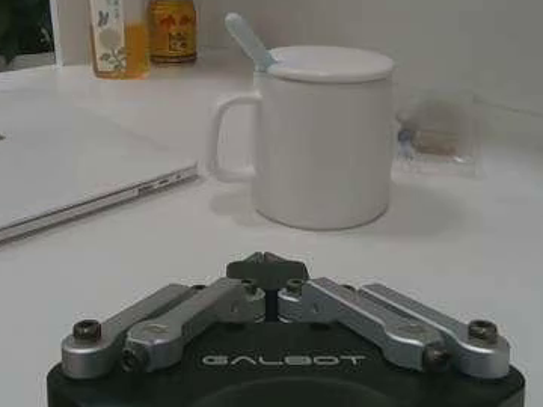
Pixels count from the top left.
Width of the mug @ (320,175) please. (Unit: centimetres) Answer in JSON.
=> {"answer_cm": 11.1}
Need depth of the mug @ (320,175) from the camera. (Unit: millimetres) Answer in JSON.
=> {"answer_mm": 344}
